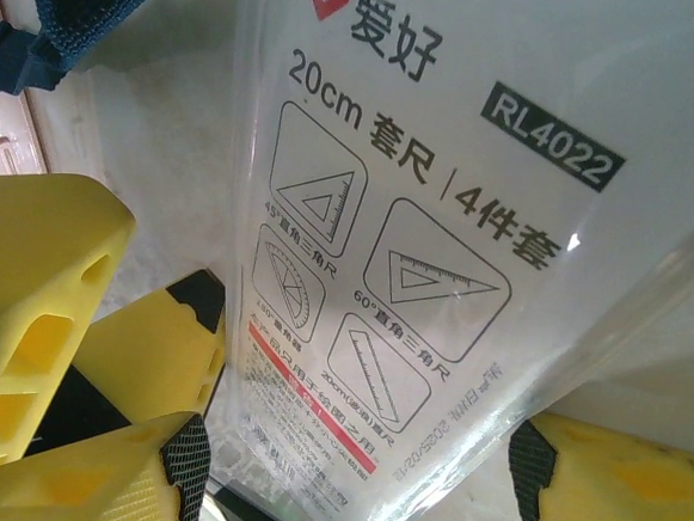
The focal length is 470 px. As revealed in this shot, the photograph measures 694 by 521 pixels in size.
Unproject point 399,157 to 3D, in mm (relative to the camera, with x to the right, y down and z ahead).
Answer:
(9, -17, 78)

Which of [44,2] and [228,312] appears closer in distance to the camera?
[44,2]

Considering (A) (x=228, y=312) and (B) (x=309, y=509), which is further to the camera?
(B) (x=309, y=509)

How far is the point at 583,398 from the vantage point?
3.09 inches

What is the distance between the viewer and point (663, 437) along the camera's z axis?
0.235 feet

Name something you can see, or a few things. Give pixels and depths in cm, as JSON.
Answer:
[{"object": "packet", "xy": [405, 240], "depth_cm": 8.5}]

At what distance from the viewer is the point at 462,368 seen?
9.0 cm

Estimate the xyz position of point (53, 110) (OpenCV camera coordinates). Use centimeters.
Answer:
(-13.0, -6.6, 20.8)

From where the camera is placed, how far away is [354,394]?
12.1cm

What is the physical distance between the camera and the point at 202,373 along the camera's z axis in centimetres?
16.0

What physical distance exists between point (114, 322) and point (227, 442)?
0.131m

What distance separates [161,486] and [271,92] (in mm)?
76

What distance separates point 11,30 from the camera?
7.03 inches

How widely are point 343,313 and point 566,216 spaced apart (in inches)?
2.32

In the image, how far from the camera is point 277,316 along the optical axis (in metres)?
0.131

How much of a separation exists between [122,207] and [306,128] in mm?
38

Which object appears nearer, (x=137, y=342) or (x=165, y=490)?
(x=165, y=490)

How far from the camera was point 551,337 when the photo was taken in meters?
0.073
